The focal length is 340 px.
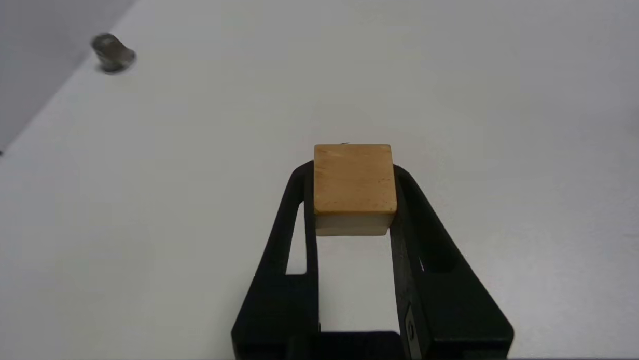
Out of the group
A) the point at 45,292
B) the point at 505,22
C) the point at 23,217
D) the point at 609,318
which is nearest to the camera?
the point at 609,318

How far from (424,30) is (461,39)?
35mm

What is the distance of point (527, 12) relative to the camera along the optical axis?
12.71 inches

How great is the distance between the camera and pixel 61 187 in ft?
0.818

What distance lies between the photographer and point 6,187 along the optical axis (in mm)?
251

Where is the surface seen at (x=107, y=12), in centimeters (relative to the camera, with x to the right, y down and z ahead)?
(-21.3, -16.8, 33.1)

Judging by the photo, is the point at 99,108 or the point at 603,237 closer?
the point at 603,237

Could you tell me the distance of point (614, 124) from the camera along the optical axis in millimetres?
254

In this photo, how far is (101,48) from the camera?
29.3 cm

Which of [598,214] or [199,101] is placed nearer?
[598,214]

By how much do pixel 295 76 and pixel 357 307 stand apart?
0.196 m

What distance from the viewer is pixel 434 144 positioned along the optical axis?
0.252 meters

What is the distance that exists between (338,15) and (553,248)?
273 millimetres

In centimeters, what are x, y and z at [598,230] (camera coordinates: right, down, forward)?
(18.0, 3.3, 21.5)

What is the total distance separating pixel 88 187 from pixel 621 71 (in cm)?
44.0

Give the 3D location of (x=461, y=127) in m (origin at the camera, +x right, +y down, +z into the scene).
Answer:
(0.110, -0.041, 0.259)

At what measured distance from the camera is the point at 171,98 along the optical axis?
28.7 centimetres

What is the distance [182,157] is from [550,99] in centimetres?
29.6

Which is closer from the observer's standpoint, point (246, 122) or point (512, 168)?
point (512, 168)

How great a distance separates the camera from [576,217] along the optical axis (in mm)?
220

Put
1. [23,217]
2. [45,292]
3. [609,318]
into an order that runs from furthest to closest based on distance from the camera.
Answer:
1. [23,217]
2. [45,292]
3. [609,318]

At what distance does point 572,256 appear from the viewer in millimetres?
208

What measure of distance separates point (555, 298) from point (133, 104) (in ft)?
1.118
